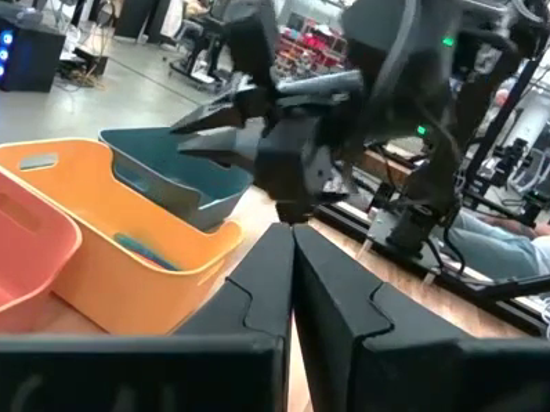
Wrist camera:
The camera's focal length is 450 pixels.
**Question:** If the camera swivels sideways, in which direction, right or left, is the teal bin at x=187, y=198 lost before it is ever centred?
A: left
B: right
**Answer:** B

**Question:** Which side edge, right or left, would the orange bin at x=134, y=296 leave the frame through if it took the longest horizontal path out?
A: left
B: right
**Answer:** B

